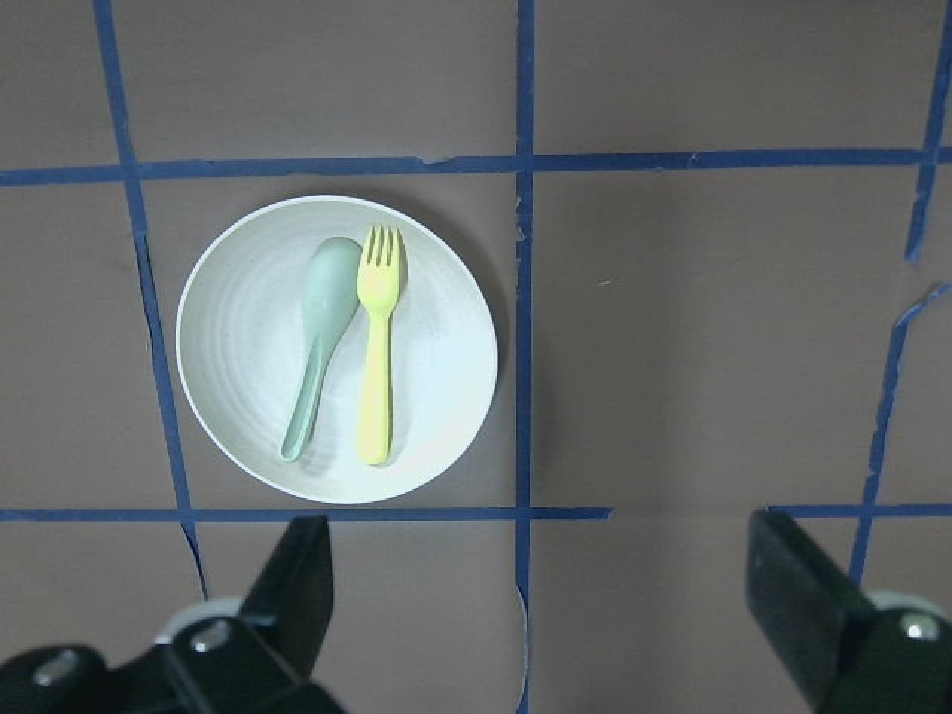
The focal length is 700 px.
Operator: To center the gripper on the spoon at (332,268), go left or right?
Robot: My answer: left.
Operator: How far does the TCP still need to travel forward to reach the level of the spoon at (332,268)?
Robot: I'd say 0.273m.
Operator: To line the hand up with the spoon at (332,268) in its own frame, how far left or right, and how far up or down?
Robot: It's 0.112m left and 0.036m up.
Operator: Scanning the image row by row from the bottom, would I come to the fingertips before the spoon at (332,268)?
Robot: Yes.
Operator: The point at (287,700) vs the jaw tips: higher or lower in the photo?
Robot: The point at (287,700) is lower in the photo.
